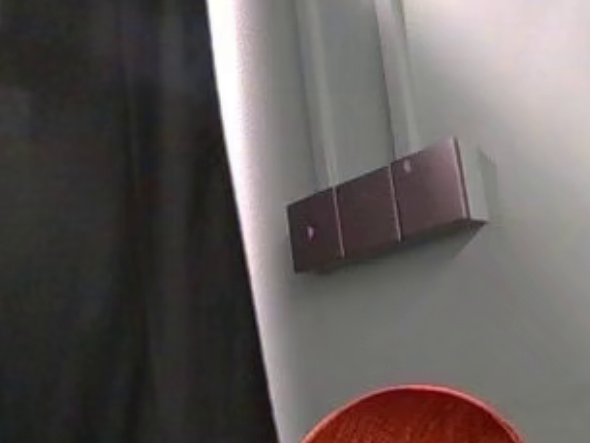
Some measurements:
In this picture, how far from the camera is point x=147, y=14?
Answer:
1056 mm
Give an estimate of the distance between point x=147, y=14 and point x=244, y=252.
Answer:
354 mm
Point x=395, y=26 closer than 600 mm to the lens? Yes or no?
Answer:
no
Does point x=244, y=252 lie beyond 1900 mm of the camera? Yes or no?
Answer:
no
What's the camera depth reading for point x=287, y=192?
Answer:
994 mm
I'd like the distance from the camera to point x=35, y=37.
Answer:
953 mm
